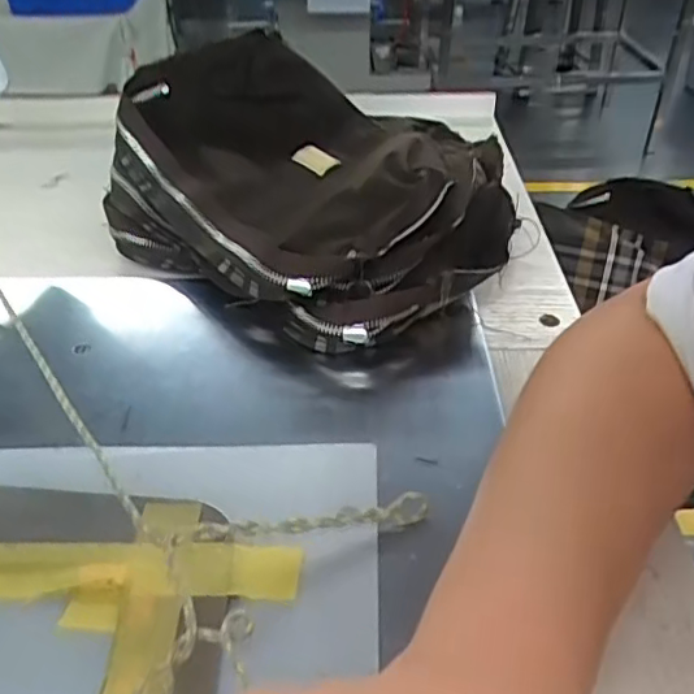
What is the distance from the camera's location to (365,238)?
15.85 inches

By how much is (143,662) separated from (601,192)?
654 millimetres

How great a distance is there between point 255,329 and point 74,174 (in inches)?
11.62

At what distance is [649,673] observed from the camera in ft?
0.897

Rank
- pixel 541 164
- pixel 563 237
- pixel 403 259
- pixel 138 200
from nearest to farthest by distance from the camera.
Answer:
pixel 403 259, pixel 138 200, pixel 563 237, pixel 541 164

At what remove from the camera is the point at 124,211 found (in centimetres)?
49.0

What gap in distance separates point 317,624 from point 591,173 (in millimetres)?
2469

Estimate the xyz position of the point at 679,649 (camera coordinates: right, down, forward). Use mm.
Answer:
(128, 117, 282)

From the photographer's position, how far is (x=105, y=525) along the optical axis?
1.011ft

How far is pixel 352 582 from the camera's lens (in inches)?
11.44

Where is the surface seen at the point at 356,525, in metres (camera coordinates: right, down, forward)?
(0.004, 0.074, 0.304)

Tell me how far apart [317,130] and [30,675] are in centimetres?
38.3

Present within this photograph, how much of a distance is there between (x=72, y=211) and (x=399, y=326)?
12.40 inches

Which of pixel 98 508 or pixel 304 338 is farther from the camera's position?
pixel 304 338

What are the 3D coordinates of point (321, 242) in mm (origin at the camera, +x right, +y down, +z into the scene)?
(-15, -62, 434)

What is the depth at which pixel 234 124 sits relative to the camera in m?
0.521

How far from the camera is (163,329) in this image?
430 mm

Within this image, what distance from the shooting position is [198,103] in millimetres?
529

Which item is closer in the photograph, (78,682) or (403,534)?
(78,682)

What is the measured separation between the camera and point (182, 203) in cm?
46.5

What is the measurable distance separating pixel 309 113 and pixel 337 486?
0.988ft

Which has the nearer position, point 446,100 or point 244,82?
point 244,82

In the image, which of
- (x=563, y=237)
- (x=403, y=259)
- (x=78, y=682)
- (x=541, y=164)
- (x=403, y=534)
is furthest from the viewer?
(x=541, y=164)
